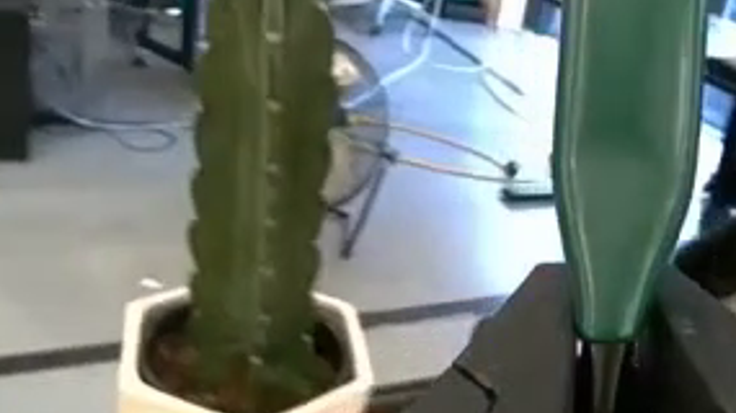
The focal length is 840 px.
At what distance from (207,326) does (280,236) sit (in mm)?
73

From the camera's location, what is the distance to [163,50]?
3759mm

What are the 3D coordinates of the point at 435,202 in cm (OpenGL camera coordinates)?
(25.4, 1.6, -305.4)

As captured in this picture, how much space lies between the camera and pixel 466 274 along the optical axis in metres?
2.623

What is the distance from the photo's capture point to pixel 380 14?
4708 mm

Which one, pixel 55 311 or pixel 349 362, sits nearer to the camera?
pixel 349 362

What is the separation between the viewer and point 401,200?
303.0 centimetres

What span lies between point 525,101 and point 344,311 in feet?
12.506

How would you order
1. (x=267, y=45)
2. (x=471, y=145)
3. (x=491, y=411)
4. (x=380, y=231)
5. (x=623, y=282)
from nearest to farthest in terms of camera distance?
(x=491, y=411) < (x=623, y=282) < (x=267, y=45) < (x=380, y=231) < (x=471, y=145)

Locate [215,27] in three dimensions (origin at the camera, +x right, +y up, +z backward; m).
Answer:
(-0.069, 0.085, -0.407)

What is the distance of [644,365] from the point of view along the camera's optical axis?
88mm

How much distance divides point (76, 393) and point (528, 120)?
2.618 metres

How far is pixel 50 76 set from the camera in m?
3.157

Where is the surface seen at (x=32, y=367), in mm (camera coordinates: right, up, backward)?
(-708, -344, -1987)

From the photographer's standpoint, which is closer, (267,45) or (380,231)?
(267,45)

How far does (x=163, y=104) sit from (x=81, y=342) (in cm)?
155.8

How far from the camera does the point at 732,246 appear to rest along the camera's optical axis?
0.253 meters

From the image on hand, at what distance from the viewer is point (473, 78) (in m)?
4.402

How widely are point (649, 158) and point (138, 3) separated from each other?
367.3 centimetres

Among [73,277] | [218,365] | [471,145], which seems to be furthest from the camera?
[471,145]

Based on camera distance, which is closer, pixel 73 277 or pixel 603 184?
pixel 603 184

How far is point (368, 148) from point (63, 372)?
1107 millimetres

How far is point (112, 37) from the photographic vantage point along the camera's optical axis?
3.435 meters
